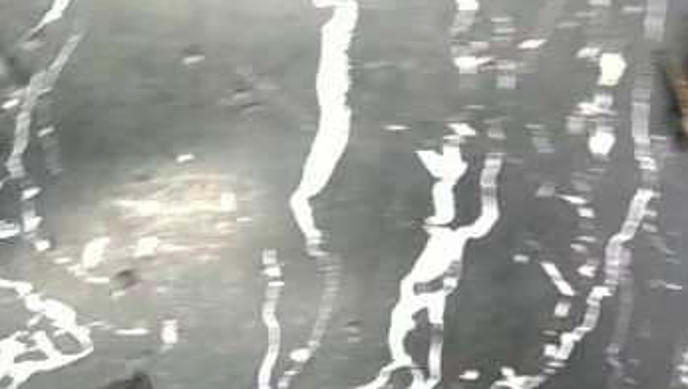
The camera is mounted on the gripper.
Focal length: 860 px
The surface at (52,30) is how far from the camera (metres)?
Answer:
0.182 m
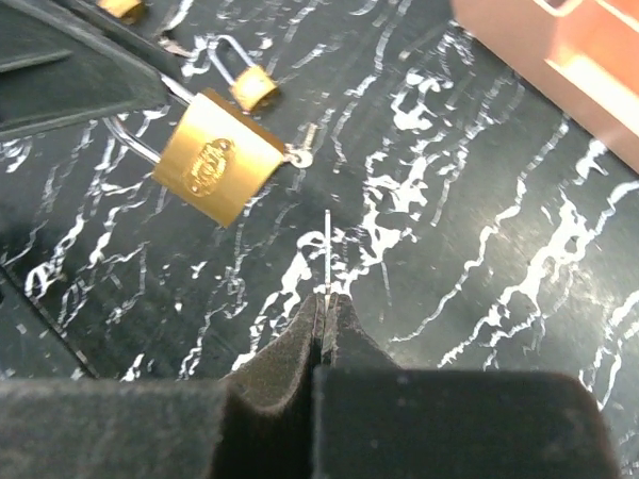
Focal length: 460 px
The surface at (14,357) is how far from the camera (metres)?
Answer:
0.440 m
